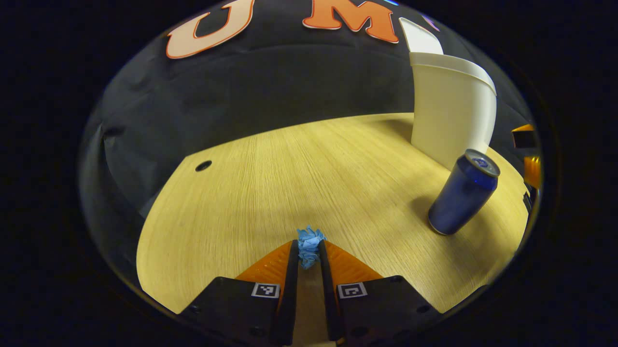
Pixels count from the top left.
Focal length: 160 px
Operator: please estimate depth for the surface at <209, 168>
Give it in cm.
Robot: 34.1cm
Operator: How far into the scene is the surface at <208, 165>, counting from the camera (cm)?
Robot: 35.2cm
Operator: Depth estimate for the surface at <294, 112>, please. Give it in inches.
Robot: 17.8in
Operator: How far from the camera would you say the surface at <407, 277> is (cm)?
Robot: 11.4cm
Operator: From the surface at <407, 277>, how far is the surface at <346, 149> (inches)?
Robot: 11.8in
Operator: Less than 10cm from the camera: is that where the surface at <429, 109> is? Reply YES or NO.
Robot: NO
